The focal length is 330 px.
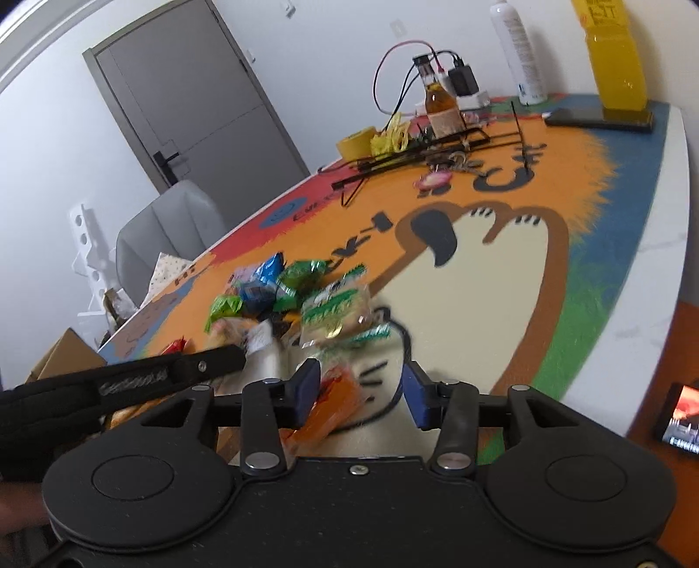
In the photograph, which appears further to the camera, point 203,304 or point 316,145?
point 316,145

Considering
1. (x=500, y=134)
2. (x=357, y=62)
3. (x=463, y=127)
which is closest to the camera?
(x=500, y=134)

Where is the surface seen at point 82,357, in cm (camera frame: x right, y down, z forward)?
(-33.4, 8.3, 28.4)

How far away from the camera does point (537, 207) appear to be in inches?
9.31

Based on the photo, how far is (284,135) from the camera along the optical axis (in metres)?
1.904

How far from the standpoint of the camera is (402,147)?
46.6 centimetres

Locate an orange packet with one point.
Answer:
(332, 406)

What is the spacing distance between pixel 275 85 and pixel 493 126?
158.3cm

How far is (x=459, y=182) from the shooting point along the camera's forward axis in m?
0.330

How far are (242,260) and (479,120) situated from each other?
43.9 cm

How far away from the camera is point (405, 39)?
0.719m

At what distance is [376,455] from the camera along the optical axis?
145 millimetres

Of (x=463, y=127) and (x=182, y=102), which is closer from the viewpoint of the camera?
(x=463, y=127)

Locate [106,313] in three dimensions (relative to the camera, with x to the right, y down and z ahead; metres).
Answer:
(-1.429, 0.145, 1.450)

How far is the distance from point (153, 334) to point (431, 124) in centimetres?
52.6

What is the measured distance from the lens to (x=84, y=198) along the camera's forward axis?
1380mm

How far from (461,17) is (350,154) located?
467 mm

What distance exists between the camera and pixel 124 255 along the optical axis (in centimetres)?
95.4
